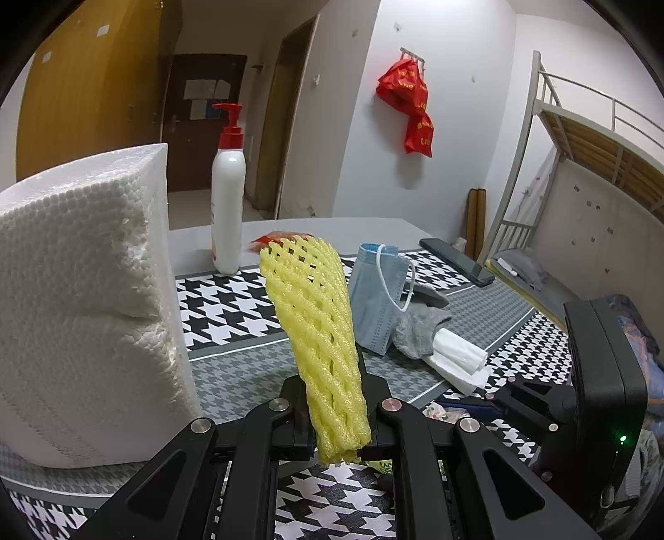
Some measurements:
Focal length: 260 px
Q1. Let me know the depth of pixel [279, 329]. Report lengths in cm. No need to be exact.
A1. That's 24 centimetres.

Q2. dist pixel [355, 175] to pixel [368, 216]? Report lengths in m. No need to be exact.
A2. 0.29 metres

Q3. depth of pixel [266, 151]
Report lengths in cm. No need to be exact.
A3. I'd say 237 centimetres.

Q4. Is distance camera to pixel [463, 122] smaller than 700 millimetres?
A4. no

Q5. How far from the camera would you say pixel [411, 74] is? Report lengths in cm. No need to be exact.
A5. Estimated at 97 centimetres.

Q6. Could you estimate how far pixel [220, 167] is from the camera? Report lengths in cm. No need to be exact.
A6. Its depth is about 23 centimetres.

